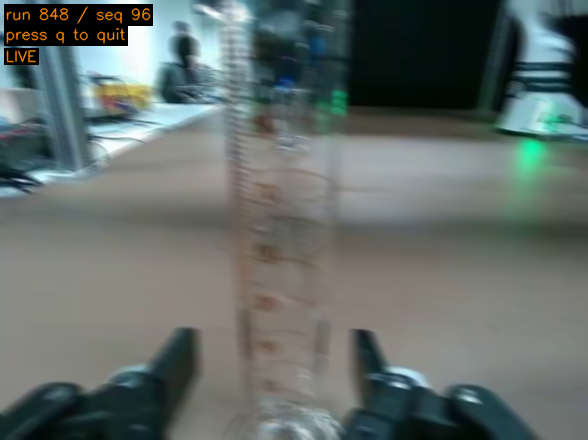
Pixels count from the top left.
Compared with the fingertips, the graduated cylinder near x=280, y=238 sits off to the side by 0.5 cm to the right.
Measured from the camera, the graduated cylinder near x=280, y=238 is 9.9 cm away.
